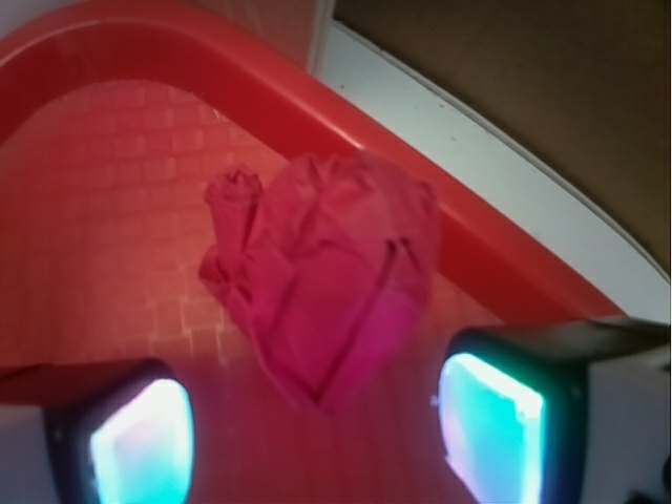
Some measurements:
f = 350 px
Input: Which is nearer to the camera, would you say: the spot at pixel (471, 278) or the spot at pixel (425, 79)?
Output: the spot at pixel (471, 278)
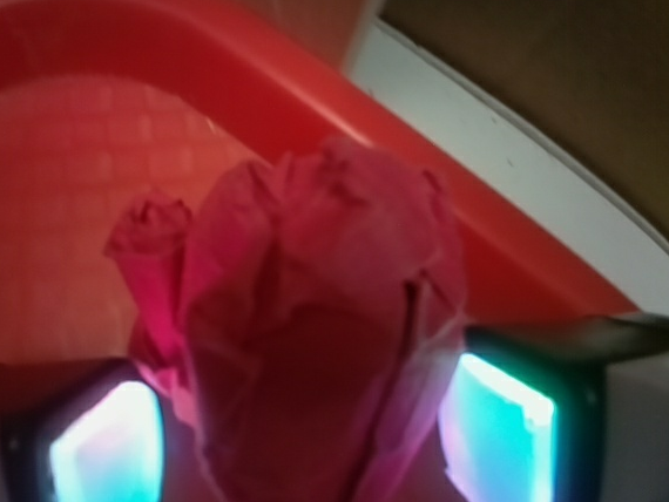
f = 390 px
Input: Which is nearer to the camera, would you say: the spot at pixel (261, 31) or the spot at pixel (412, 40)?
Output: the spot at pixel (261, 31)
